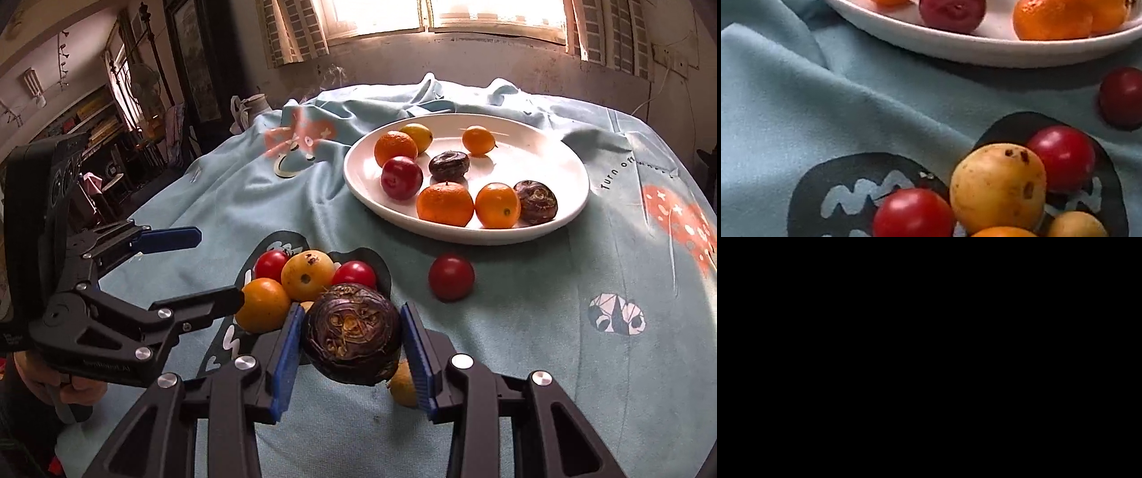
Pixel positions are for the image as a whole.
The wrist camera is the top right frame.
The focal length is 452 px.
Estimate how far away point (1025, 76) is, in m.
0.24
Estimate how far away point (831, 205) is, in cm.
18.1
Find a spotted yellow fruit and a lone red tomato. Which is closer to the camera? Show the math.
Spotted yellow fruit: at (999, 189), depth ≈ 15.6 cm
Lone red tomato: at (1127, 94), depth ≈ 20.6 cm
Compare the depths: 15.6 < 20.6
Closer to the camera: spotted yellow fruit
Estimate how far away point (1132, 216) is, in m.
0.18
